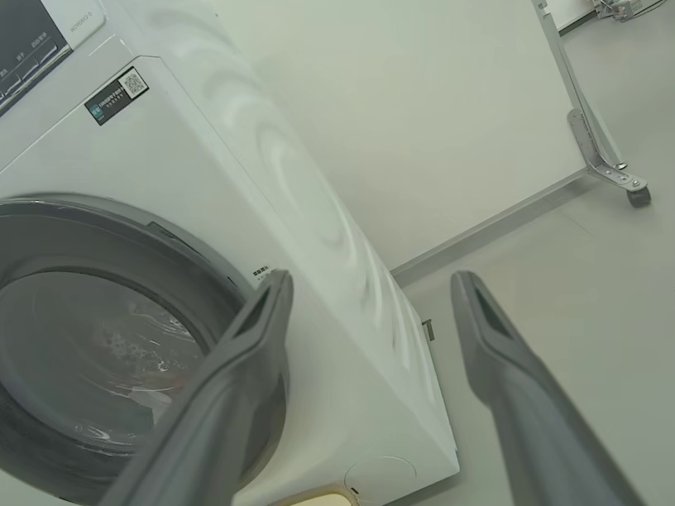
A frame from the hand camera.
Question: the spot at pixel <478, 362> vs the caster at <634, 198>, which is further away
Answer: The caster at <634, 198>

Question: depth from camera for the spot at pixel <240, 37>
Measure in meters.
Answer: Approx. 0.854 m

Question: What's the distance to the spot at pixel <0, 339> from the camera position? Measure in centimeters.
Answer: Approx. 48.5 cm

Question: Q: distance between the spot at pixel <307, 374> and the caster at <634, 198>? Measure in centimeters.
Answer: Approx. 73.9 cm

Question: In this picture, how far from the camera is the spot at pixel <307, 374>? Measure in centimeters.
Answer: Approx. 48.5 cm

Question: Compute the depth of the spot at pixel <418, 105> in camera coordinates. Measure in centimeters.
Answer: Approx. 89.3 cm

